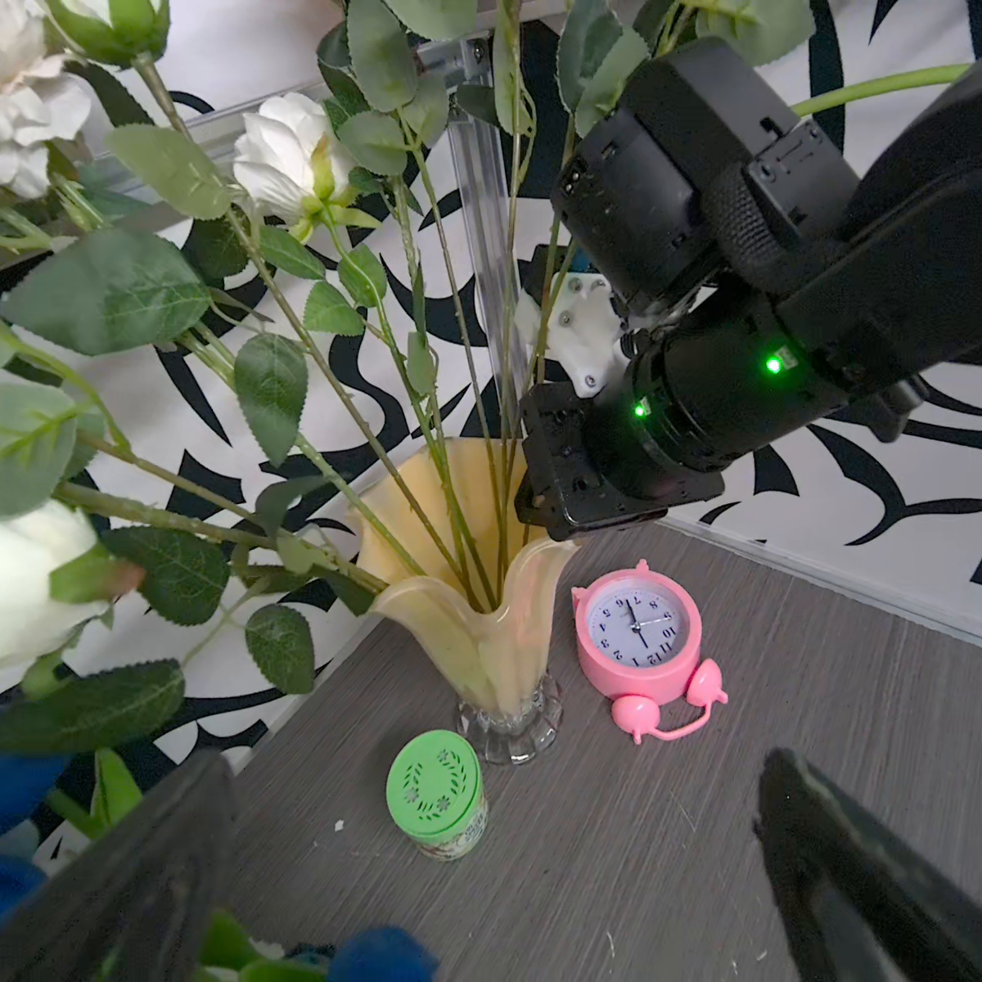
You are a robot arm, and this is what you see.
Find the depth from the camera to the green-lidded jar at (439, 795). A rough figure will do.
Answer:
Depth: 15 in.
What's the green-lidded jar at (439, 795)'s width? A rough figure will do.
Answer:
That'd be about 3 in.
